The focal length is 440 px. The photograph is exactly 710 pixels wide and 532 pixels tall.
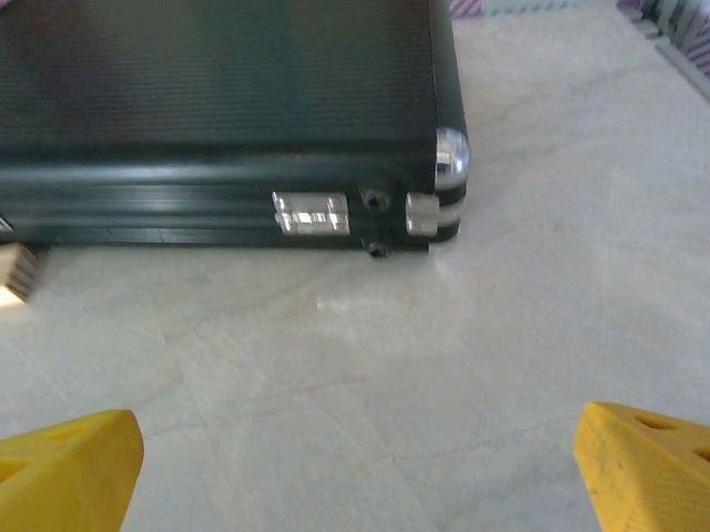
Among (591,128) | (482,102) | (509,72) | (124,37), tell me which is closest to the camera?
(124,37)

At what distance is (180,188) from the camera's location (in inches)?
7.35

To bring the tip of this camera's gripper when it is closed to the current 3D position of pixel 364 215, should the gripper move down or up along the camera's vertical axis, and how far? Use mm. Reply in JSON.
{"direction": "up", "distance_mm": 58}

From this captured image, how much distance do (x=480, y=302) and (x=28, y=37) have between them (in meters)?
0.290

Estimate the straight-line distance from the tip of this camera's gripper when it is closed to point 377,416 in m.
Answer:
0.084

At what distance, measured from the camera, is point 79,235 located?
21.9 cm

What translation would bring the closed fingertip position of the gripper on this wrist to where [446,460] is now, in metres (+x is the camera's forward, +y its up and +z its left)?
(0.068, -0.037, -0.034)

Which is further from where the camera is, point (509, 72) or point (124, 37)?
point (509, 72)

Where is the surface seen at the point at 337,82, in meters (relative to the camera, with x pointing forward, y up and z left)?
(0.198, 0.084, 0.005)

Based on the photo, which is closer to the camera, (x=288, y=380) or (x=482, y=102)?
(x=288, y=380)

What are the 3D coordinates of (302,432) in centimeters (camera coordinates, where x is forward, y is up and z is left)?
(17.1, -6.5, 1.9)

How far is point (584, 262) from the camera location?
211mm

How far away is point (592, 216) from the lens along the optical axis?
0.228 m

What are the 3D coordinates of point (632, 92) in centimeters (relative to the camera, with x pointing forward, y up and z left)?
(29.2, 11.9, -19.2)

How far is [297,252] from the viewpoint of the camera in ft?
0.740

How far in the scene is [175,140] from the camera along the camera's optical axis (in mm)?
179

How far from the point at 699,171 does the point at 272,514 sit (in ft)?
0.921

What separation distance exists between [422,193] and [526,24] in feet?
0.909

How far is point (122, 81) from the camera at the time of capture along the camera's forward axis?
0.210 m

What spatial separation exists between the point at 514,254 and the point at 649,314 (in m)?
0.063

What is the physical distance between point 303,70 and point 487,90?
158 millimetres

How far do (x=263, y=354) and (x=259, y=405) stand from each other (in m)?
0.023

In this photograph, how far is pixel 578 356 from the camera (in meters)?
0.182

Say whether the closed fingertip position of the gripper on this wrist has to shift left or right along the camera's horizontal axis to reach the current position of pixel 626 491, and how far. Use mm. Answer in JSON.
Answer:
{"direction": "right", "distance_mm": 48}

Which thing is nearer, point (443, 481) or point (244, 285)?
point (443, 481)

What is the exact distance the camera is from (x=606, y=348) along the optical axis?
0.184 meters

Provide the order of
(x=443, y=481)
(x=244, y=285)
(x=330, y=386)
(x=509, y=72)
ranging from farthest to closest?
(x=509, y=72), (x=244, y=285), (x=330, y=386), (x=443, y=481)
